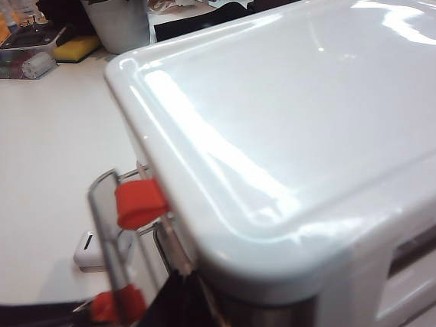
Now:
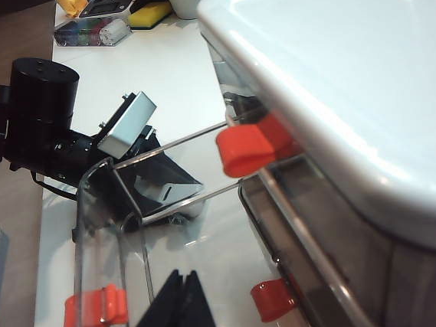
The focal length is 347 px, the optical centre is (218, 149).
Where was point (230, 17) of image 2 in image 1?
[131, 87]
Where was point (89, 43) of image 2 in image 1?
[10, 75]
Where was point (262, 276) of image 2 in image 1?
hidden
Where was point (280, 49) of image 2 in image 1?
[170, 122]
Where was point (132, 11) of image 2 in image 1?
[58, 44]
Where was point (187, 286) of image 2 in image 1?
on the gripper
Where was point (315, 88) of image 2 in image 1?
[191, 163]
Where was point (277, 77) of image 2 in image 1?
[163, 151]
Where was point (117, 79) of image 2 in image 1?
[40, 114]
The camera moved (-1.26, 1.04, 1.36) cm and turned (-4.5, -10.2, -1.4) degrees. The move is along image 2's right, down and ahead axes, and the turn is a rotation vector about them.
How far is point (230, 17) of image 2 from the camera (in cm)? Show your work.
In image 1: (131, 87)
Lens distortion: small
Corrected for the turn = (131, 87) rotated by (4.5, 10.2, 1.4) degrees = (195, 59)
Shift in y = 59 - 17 = 42 px
Pixels from centre = 59 - 149 = -90 px
Depth = (focal length * move down - pixels from centre * move ahead) / shift = (347 * 1.04 - (-90) * 1.36) / 42 = (360.88 - (-122.4)) / 42 = 483.28 / 42 = 11.5 cm
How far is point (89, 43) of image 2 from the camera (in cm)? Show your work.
In image 1: (10, 75)
Lens distortion: small
Corrected for the turn = (10, 75) rotated by (4.5, 10.2, 1.4) degrees = (86, 49)
Shift in y = 49 - 43 = 6 px, too small to triangulate
Estimated depth ~ 81.4 cm
